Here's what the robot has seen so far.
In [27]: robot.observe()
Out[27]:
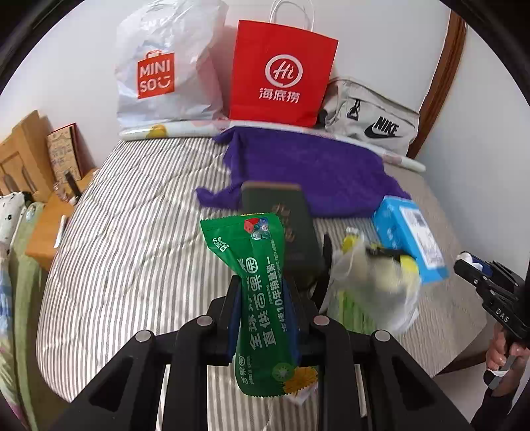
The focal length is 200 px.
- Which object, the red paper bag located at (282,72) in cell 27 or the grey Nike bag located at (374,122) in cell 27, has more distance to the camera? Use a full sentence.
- Of the pair the red paper bag located at (282,72) in cell 27 and the grey Nike bag located at (374,122) in cell 27, the one farther out is the grey Nike bag.
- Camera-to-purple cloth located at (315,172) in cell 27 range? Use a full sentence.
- The purple cloth located at (315,172) in cell 27 is at a depth of 372 mm.
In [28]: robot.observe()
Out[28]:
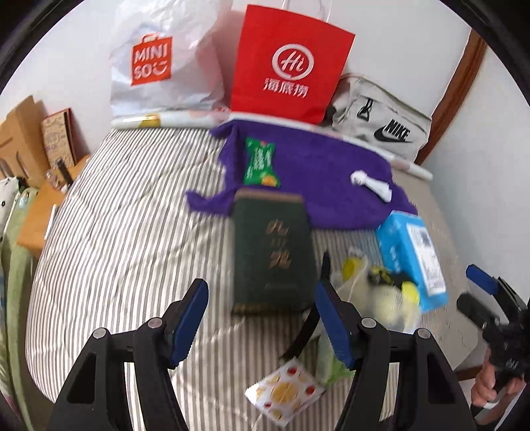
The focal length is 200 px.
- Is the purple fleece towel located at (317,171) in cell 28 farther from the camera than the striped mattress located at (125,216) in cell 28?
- yes
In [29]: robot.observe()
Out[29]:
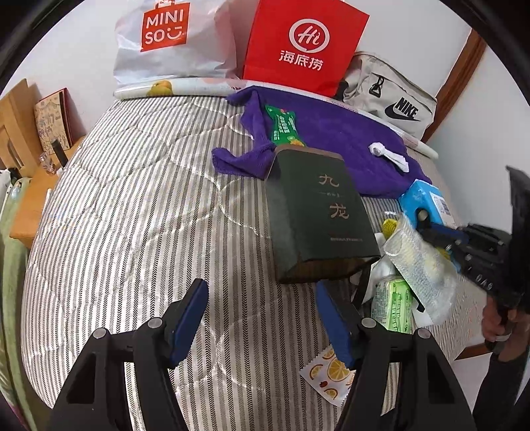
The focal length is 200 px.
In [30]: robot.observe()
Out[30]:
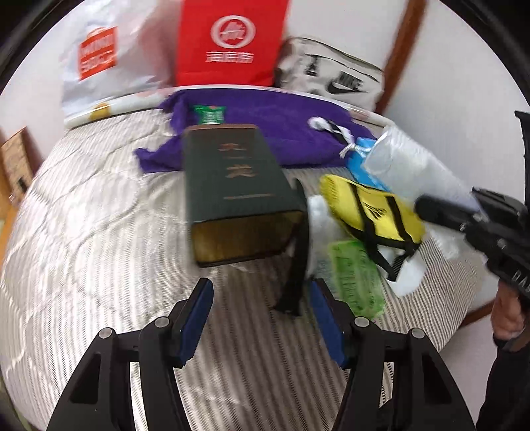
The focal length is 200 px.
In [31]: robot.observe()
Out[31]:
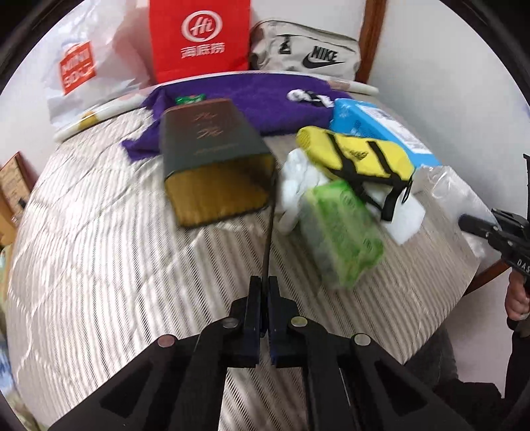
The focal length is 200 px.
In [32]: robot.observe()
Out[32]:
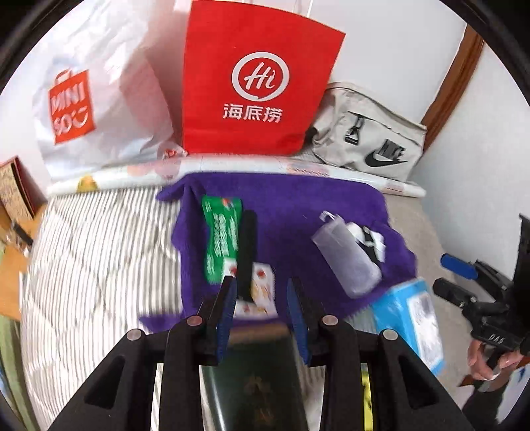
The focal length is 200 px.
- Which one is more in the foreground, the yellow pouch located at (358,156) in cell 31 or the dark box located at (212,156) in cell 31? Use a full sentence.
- Measured from the camera, the closer of the yellow pouch located at (358,156) in cell 31 and the dark box located at (212,156) in cell 31 is the dark box.
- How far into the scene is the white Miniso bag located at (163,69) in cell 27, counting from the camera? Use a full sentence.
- The distance between the lens and the white Miniso bag located at (163,69) in cell 27 is 267 mm.
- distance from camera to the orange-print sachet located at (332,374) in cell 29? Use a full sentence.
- The depth of the orange-print sachet located at (332,374) in cell 29 is 145 mm.
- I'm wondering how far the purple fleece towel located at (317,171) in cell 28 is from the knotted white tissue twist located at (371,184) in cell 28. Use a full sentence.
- The purple fleece towel located at (317,171) in cell 28 lies at a distance from the knotted white tissue twist located at (371,184) in cell 28 of about 112 mm.
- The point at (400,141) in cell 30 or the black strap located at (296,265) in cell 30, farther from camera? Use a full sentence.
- Looking at the point at (400,141) in cell 30 and the black strap located at (296,265) in cell 30, the one further back is the black strap located at (296,265) in cell 30.
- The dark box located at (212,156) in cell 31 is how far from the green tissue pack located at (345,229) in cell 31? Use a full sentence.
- Taking depth into account, the green tissue pack located at (345,229) in cell 31 and the dark box located at (212,156) in cell 31 are 99 mm apart.
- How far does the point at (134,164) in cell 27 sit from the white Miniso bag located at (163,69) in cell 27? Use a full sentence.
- The segment joining the white Miniso bag located at (163,69) in cell 27 and the point at (134,164) in cell 27 has a length of 202 mm.
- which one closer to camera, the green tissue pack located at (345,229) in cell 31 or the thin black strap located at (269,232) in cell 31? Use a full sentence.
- From the camera's viewpoint, the closer of the green tissue pack located at (345,229) in cell 31 and the thin black strap located at (269,232) in cell 31 is the green tissue pack.
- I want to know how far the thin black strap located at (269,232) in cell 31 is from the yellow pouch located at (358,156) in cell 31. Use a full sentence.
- The distance separating the thin black strap located at (269,232) in cell 31 and the yellow pouch located at (358,156) in cell 31 is roughly 104 mm.
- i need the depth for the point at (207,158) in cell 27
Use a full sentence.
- From where the picture was taken, the point at (207,158) in cell 27 is about 358 mm away.
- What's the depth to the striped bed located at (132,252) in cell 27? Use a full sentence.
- The photo places the striped bed located at (132,252) in cell 27 at a depth of 229 mm.
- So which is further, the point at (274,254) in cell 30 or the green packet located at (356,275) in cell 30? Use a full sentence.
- Comparing the point at (274,254) in cell 30 with the green packet located at (356,275) in cell 30, the object at greater depth is the point at (274,254) in cell 30.
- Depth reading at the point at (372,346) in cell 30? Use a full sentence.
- The point at (372,346) in cell 30 has a depth from the camera of 57 mm.
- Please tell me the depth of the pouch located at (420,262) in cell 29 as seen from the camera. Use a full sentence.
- Seen from the camera, the pouch located at (420,262) in cell 29 lies at a depth of 149 mm.
